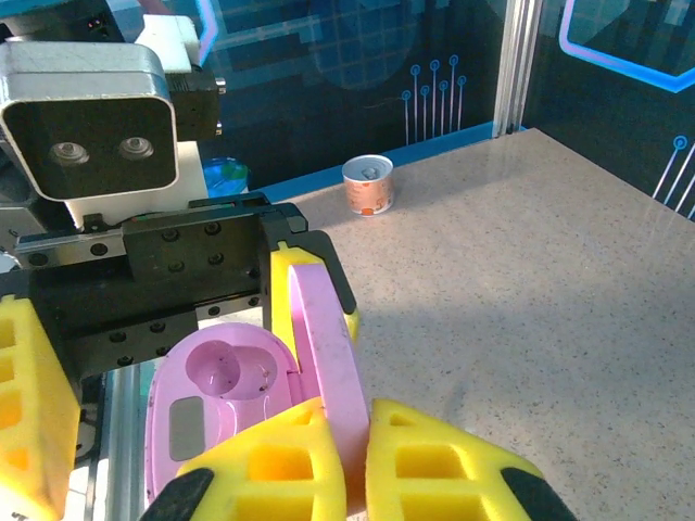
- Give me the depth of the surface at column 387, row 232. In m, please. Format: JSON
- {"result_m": 0.613}
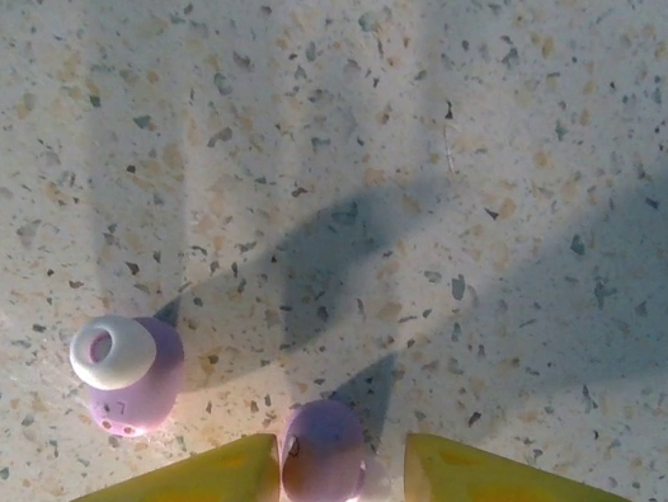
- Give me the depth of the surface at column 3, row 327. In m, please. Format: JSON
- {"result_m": 0.093}
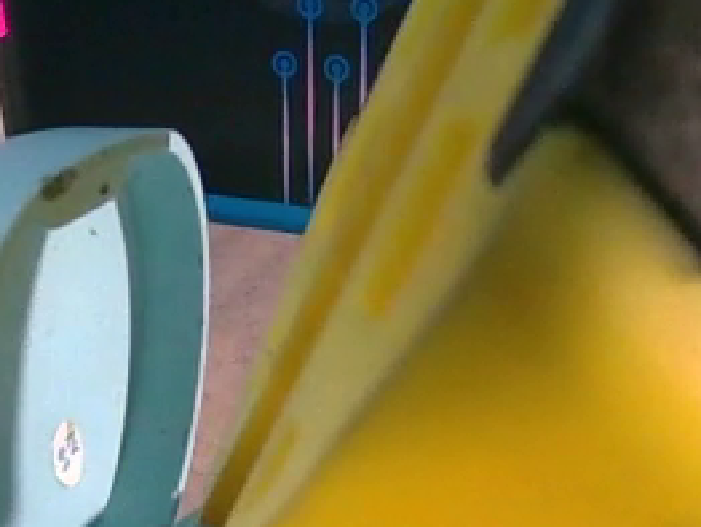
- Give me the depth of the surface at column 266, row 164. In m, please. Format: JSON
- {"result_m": 0.732}
